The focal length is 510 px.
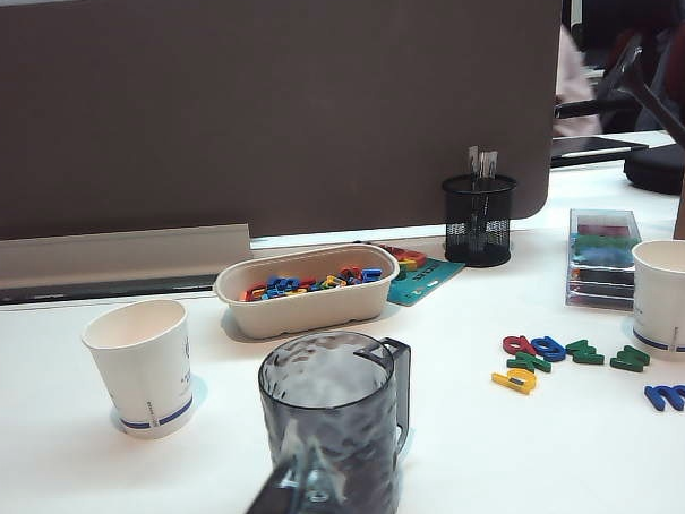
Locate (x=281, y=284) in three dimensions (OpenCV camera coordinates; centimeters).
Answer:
(-6.6, 3.0, 55.5)

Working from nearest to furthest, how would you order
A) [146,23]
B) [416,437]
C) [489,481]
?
[489,481]
[416,437]
[146,23]

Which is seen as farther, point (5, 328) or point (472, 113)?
point (472, 113)

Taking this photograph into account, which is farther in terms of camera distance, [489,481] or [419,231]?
[419,231]

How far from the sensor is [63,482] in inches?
13.91

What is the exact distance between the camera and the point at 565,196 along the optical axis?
0.890m

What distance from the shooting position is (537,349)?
17.60 inches

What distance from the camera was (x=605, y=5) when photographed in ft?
11.570

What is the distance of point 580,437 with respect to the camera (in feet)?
1.163

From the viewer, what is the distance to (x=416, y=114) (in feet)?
2.214

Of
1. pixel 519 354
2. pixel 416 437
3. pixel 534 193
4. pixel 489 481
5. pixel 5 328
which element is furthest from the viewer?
pixel 534 193

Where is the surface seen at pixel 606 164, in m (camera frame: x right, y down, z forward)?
(0.559, -0.196, 1.085)

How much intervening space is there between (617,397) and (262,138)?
19.92 inches

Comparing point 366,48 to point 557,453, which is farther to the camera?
point 366,48

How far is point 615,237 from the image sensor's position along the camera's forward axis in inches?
22.86

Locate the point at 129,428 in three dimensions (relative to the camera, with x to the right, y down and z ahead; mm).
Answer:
(-158, 127, 388)

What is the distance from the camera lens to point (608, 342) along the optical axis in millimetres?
460

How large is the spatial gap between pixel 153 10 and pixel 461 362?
54.0 cm

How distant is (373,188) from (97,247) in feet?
1.246

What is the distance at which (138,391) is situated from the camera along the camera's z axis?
368 millimetres

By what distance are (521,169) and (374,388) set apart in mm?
488

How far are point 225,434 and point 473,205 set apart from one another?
1.286ft

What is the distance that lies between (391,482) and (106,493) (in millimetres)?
190
